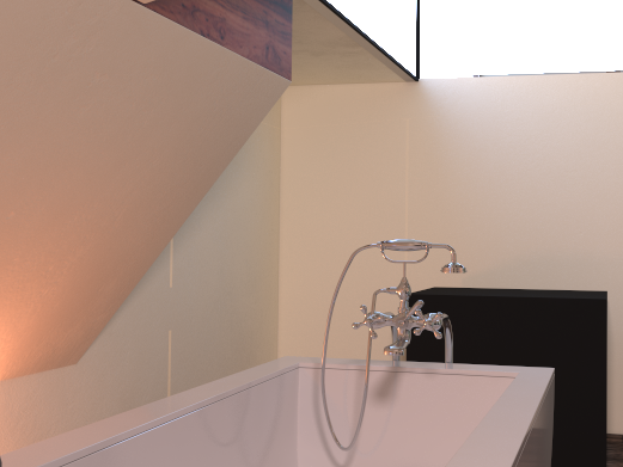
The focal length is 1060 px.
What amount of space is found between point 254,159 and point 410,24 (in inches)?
47.2

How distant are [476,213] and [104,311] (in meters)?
2.74

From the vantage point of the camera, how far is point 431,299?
4.79m

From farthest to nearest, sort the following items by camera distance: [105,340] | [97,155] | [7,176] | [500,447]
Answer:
[105,340] > [97,155] > [7,176] > [500,447]

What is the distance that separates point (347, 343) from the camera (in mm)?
6042

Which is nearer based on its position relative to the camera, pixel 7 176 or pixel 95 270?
pixel 7 176

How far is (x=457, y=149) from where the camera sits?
5.88 meters

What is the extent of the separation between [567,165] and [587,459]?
175 centimetres

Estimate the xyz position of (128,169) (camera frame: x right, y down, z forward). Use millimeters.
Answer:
(-522, -184, 3009)

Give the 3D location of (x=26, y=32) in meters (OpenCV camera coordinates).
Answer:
(-0.58, -0.41, 2.15)

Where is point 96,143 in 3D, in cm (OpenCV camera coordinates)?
(-56, -23, 274)

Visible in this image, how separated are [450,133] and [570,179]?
702 mm

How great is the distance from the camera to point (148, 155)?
10.0ft

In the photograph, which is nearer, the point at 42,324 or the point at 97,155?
the point at 97,155

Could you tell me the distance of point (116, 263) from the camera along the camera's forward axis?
344cm

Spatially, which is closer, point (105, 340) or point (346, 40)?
point (105, 340)

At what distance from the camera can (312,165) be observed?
20.0 ft

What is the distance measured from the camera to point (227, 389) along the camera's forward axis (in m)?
2.50

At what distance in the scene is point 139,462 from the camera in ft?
6.59

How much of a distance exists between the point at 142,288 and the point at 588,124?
269 centimetres

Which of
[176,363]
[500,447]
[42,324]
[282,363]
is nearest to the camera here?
[500,447]

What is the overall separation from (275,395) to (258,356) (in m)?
2.98

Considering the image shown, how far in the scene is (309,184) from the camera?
240 inches
